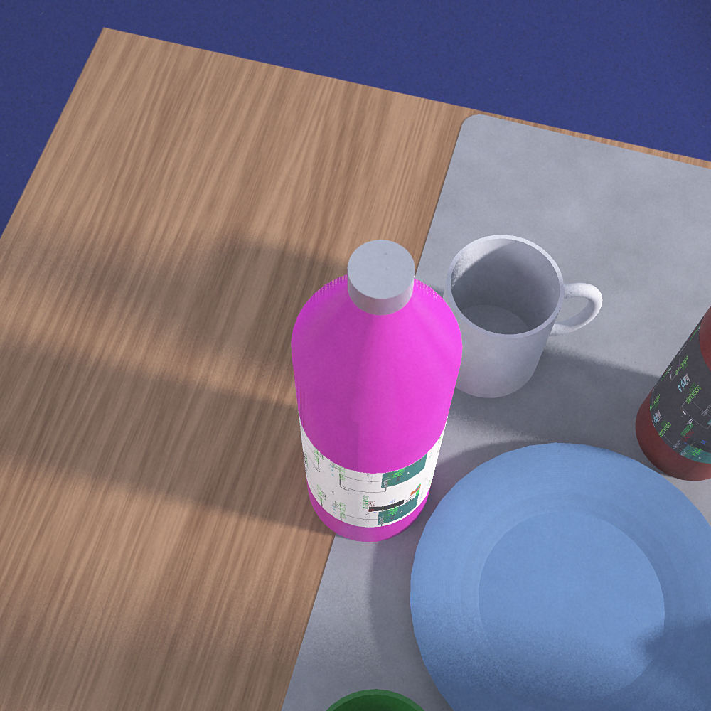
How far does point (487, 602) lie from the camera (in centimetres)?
69.2

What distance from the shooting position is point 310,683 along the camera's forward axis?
67.2 centimetres

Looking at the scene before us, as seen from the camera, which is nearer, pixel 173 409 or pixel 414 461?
pixel 414 461

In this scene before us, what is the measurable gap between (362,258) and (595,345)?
1.233 feet

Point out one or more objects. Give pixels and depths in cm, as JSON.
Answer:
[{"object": "plate", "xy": [565, 586], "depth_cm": 69.6}, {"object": "bottle", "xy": [373, 392], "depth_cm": 48.9}]

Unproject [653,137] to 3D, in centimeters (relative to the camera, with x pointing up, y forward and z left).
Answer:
(39.4, 182.9, -53.8)

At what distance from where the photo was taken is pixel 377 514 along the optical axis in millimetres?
649

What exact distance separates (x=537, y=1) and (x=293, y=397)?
145.6cm

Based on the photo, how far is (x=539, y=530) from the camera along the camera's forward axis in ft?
2.339

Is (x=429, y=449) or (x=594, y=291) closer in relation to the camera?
(x=429, y=449)

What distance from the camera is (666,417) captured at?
2.244ft

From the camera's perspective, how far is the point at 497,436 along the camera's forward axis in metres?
0.746

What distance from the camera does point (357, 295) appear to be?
1.472ft

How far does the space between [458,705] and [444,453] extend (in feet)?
0.581

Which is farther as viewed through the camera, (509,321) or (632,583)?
(509,321)

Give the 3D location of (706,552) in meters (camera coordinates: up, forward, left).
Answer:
(-0.135, 0.697, -0.242)

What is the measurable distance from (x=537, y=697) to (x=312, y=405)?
0.932 feet

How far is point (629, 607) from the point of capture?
2.266 ft
